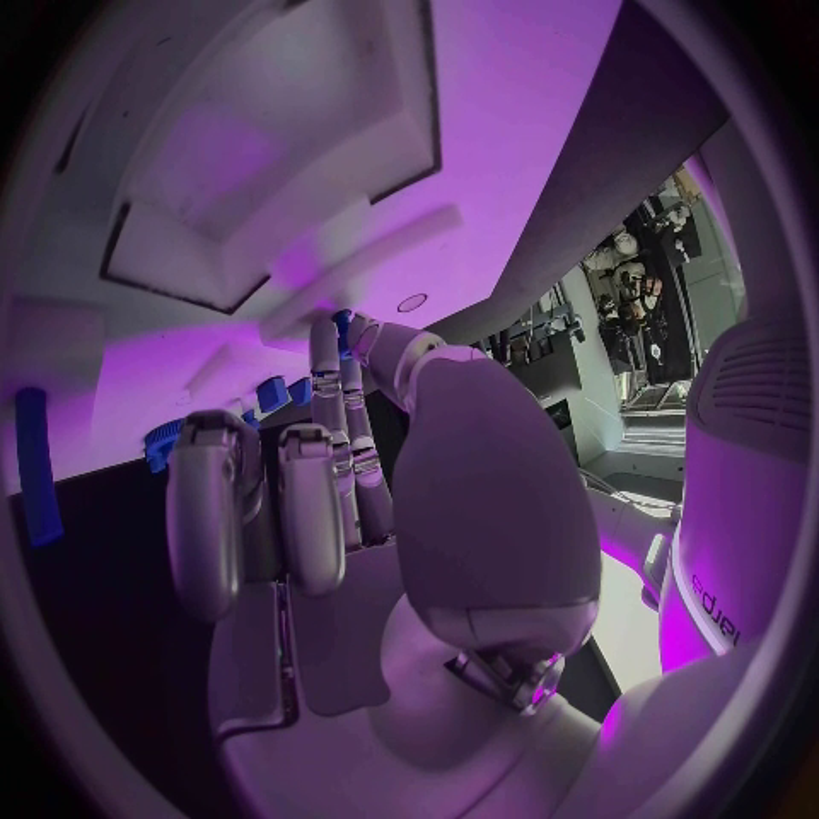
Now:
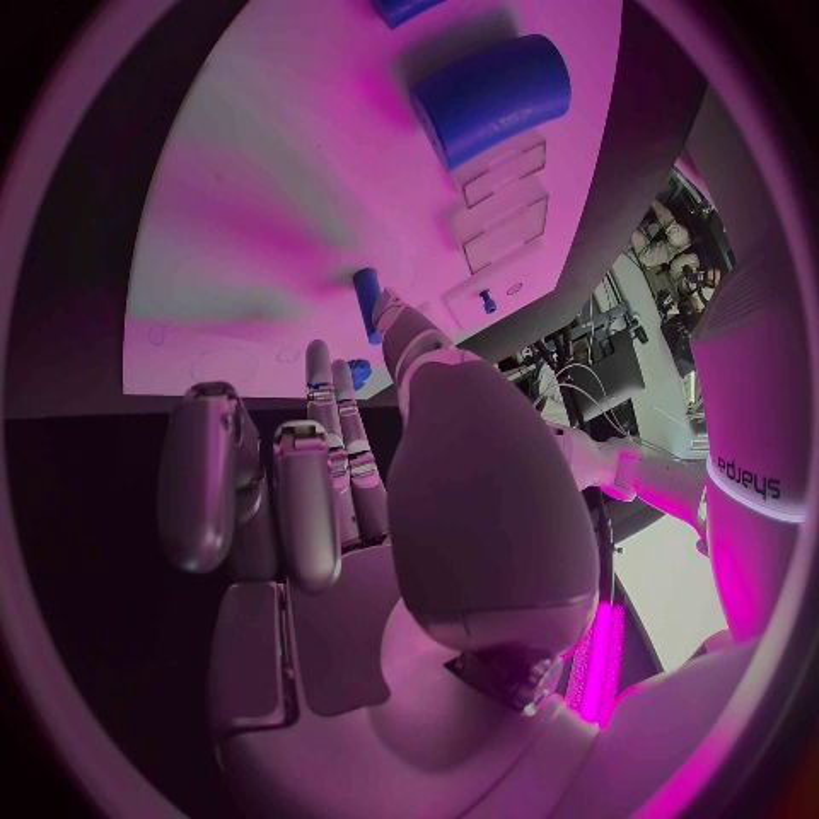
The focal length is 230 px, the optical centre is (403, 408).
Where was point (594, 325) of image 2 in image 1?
[533, 324]
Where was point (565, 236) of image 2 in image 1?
[516, 212]
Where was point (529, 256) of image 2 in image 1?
[433, 245]
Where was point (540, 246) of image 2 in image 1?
[457, 224]
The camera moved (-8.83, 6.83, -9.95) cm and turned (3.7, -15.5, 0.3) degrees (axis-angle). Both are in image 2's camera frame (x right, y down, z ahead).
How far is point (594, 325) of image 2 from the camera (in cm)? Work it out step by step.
Same point in image 1: (533, 324)
Lens distortion: too large to triangulate
Depth ≈ 111.5 cm
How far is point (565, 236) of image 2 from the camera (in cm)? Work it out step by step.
Same point in image 1: (516, 212)
Lens distortion: too large to triangulate
Depth ≈ 18.3 cm
